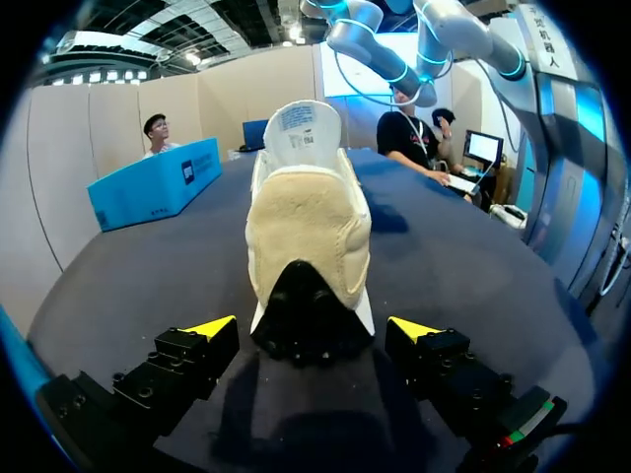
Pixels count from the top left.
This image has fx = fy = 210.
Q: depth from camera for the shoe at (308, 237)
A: 10.2 cm
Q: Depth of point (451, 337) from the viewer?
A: 6.4 cm
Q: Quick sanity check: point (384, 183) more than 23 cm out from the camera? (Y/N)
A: Y
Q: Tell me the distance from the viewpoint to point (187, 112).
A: 189.6 cm
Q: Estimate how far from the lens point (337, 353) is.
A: 13.2 cm
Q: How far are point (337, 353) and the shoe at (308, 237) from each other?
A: 8.9 cm
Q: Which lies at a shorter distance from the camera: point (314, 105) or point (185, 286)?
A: Point (314, 105)
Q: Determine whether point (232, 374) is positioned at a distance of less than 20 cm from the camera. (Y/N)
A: Y
